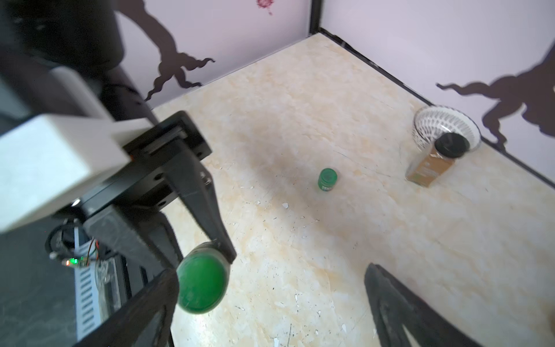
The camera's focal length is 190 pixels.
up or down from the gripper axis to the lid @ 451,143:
down
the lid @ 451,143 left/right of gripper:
right
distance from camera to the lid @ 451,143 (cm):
31.4
